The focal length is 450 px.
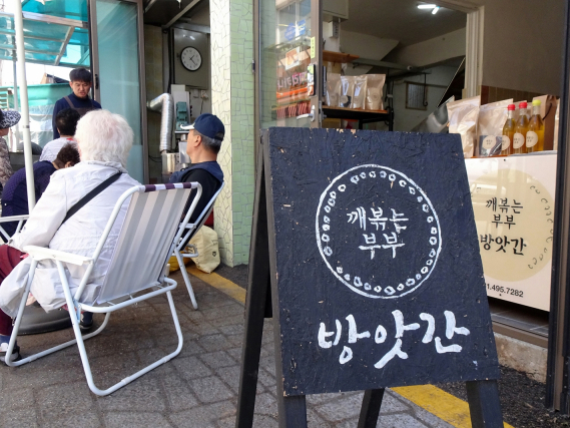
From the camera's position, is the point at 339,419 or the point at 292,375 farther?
the point at 339,419

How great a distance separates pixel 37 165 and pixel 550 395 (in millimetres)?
3403

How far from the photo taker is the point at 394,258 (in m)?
1.19

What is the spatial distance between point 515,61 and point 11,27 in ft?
19.1

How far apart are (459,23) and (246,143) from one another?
5529 millimetres

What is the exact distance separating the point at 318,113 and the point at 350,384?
2.48 meters

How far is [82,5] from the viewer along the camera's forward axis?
17.6 feet

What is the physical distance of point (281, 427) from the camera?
1.01 meters

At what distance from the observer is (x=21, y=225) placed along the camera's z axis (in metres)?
3.23

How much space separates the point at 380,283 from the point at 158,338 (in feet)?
6.09

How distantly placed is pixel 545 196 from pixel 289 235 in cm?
182

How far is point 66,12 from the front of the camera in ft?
17.5

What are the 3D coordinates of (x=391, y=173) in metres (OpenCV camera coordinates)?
(0.29, -0.11, 1.25)

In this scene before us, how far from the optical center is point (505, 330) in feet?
7.32

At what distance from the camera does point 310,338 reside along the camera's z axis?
106cm

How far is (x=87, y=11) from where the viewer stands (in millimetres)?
5369

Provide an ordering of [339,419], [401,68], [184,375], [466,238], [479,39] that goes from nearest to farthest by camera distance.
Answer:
1. [466,238]
2. [339,419]
3. [184,375]
4. [479,39]
5. [401,68]

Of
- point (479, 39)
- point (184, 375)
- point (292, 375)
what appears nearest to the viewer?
point (292, 375)

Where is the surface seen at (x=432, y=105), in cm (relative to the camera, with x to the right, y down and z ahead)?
(292, -215, 899)

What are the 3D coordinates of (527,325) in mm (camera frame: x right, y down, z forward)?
(1252, 575, 2347)

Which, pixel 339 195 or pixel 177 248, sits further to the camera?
pixel 177 248

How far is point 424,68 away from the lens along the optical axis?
8906mm

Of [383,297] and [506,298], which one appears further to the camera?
[506,298]
